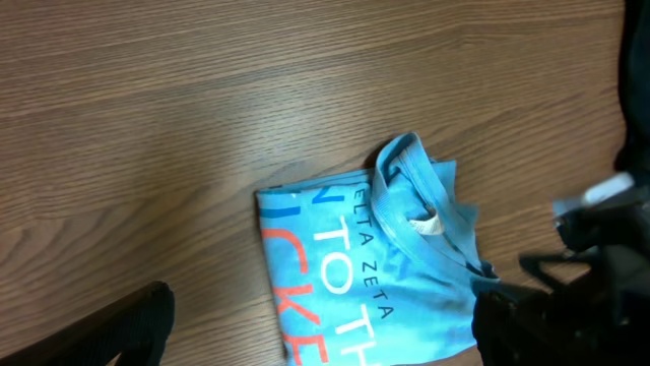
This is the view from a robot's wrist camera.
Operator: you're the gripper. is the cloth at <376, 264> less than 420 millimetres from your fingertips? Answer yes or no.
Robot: yes
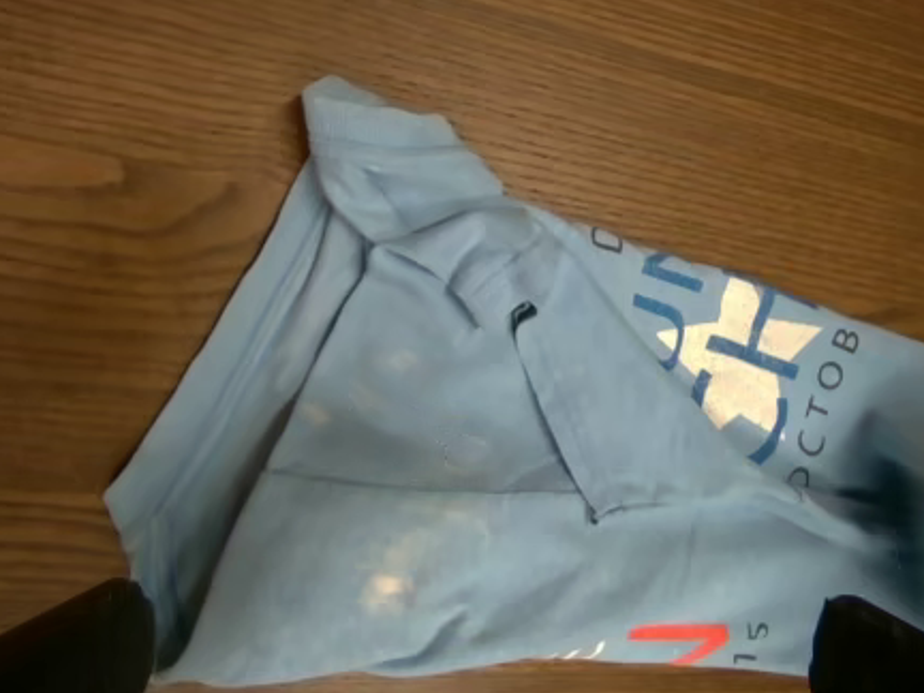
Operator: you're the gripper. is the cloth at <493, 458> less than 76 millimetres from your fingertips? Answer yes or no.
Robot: no
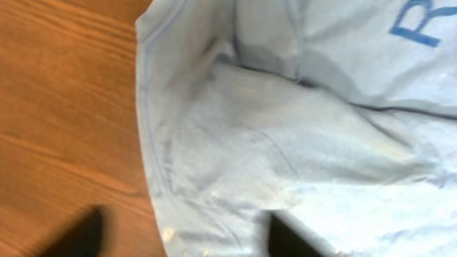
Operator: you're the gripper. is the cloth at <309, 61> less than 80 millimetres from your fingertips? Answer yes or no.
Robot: no
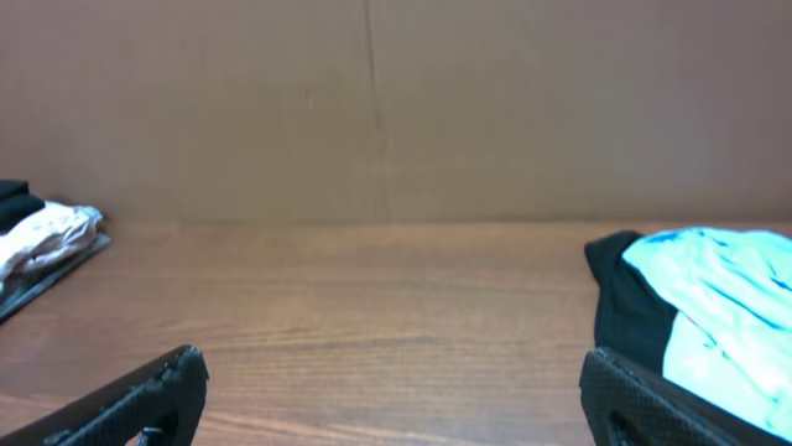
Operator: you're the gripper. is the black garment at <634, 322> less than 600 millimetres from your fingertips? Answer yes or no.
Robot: yes
